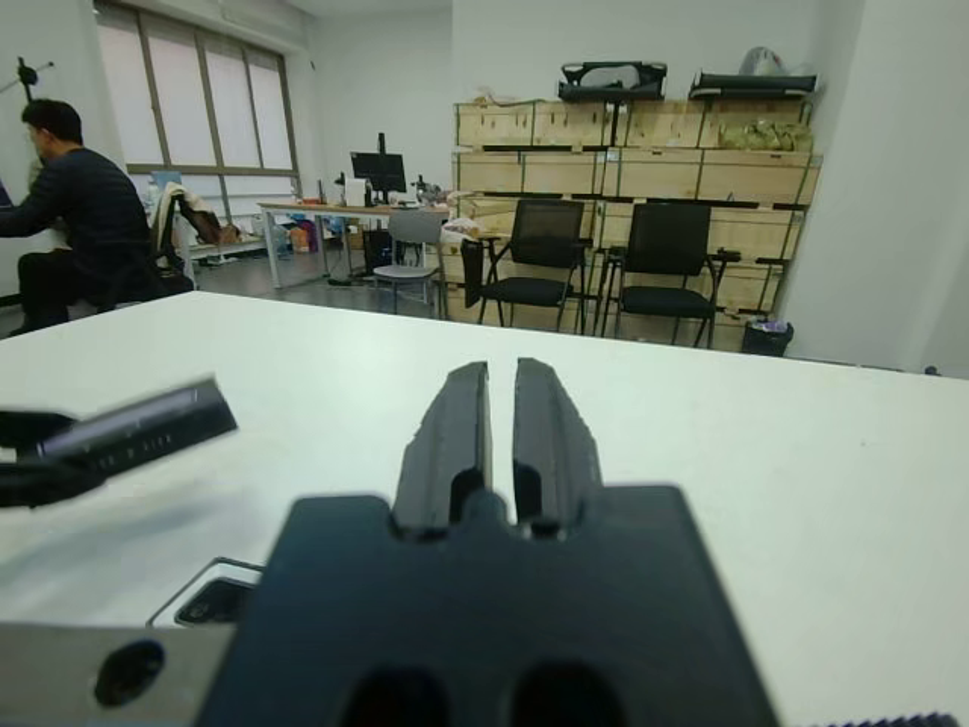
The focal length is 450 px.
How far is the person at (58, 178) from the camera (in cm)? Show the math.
Actual span ≈ 82.5 cm
Edges: (38, 99), (90, 304)
Span in the image = √((90 - 38)² + (304 - 99)²) = 211 px
Depth = focal length · actual span / span in the image = 450 · 82.5 / 211 = 175.9 cm
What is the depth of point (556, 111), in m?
2.91
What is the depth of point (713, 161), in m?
2.67
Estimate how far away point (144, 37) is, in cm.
361.9
